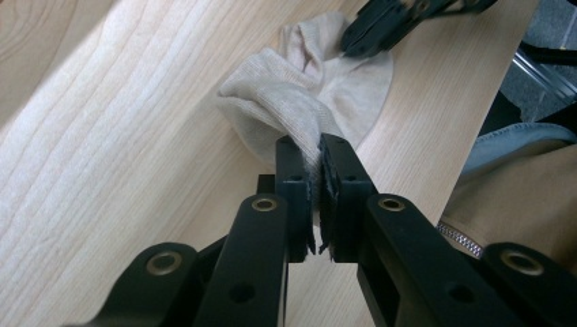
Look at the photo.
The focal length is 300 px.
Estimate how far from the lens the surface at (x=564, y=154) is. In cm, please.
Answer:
24.5 cm
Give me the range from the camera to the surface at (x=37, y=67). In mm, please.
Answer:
154 mm
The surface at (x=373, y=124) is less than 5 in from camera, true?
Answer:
No
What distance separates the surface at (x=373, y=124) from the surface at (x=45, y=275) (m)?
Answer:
0.199 m
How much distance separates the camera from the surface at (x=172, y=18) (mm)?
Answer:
174 mm
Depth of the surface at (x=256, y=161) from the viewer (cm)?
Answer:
17.5 cm
